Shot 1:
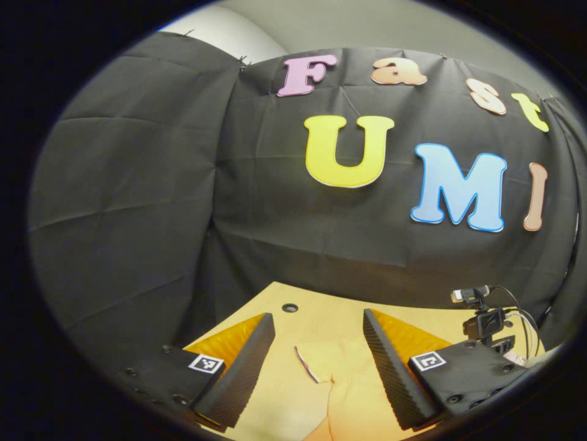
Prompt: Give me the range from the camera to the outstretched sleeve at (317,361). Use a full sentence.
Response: The distance from the camera to the outstretched sleeve at (317,361) is 0.39 m.

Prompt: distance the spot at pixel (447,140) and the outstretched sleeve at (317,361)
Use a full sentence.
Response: The spot at pixel (447,140) and the outstretched sleeve at (317,361) sit about 0.93 m from each other.

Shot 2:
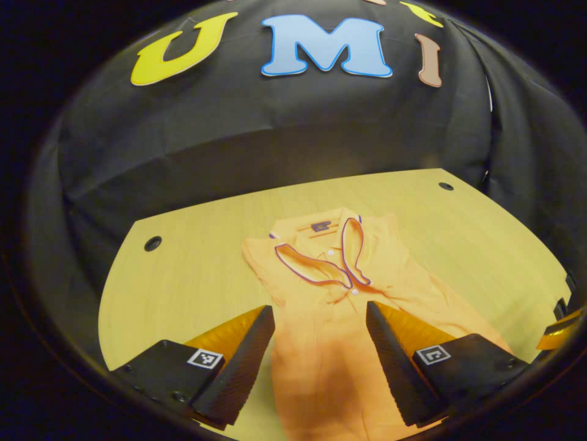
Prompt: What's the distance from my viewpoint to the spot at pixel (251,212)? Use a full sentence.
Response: Judging by eye, the spot at pixel (251,212) is 0.48 m from the camera.

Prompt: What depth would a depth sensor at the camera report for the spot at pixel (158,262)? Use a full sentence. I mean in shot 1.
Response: The estimated depth of the spot at pixel (158,262) from the camera is 0.72 m.

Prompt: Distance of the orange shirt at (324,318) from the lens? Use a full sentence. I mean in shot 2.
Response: The orange shirt at (324,318) is at a depth of 0.23 m.

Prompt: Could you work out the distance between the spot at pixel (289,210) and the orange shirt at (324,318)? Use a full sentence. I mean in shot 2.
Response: The spot at pixel (289,210) and the orange shirt at (324,318) sit about 0.30 m from each other.

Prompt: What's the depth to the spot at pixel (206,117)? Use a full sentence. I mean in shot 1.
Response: The spot at pixel (206,117) is at a depth of 0.85 m.

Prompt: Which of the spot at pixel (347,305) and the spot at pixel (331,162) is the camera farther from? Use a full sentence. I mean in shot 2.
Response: Of the pair the spot at pixel (347,305) and the spot at pixel (331,162), the one farther out is the spot at pixel (331,162).

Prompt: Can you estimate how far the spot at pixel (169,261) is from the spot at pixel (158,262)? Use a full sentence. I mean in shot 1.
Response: Going straight from the spot at pixel (158,262) to the spot at pixel (169,261) covers 0.07 m.

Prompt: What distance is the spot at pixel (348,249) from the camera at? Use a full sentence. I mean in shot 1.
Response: The distance from the camera to the spot at pixel (348,249) is 0.71 m.

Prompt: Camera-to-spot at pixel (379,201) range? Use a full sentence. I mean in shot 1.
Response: The scene depth at the spot at pixel (379,201) is 0.66 m.

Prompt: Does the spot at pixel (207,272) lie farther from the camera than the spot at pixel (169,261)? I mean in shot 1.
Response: Yes

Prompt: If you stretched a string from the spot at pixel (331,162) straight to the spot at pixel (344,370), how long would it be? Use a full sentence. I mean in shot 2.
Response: The estimated distance from the spot at pixel (344,370) to the spot at pixel (331,162) is 0.56 m.

